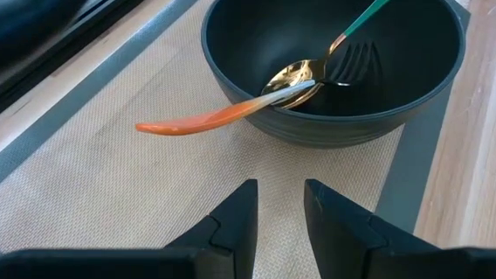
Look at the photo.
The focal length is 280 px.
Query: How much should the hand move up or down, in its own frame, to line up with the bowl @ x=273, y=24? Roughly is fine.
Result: 7 centimeters up.
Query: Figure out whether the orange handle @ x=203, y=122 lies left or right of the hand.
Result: Left.
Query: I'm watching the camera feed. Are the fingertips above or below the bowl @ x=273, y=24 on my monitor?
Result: Below.
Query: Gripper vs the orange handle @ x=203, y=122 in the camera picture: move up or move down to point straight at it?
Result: Up.
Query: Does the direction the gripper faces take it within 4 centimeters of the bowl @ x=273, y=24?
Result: No.
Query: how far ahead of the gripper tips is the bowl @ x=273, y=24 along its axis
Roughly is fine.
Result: Roughly 15 centimeters.
